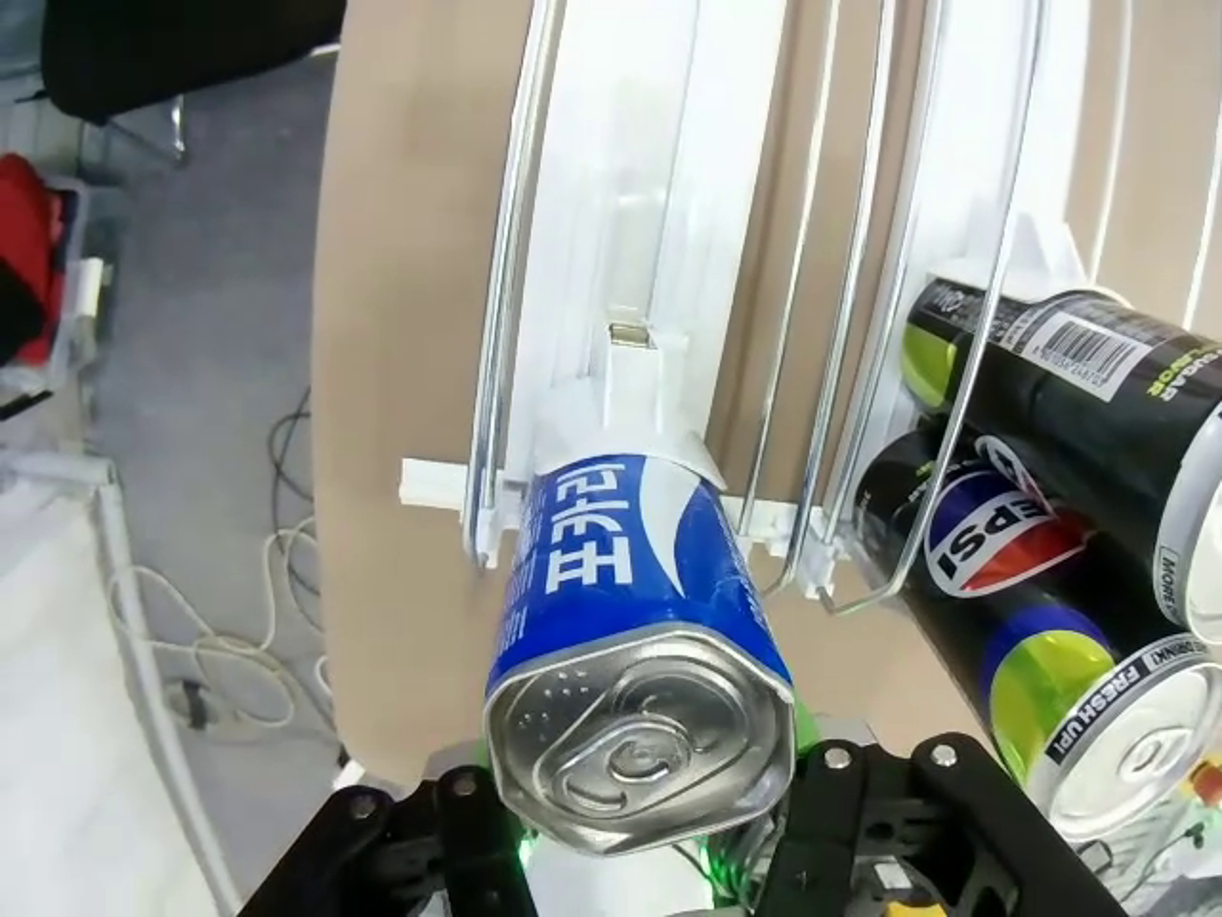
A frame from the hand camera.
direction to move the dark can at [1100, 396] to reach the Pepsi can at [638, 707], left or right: left
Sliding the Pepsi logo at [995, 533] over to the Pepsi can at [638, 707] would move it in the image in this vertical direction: down.
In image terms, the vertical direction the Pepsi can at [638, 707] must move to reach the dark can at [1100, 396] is up.
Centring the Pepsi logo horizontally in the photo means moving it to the left.
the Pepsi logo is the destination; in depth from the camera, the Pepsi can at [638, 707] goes farther
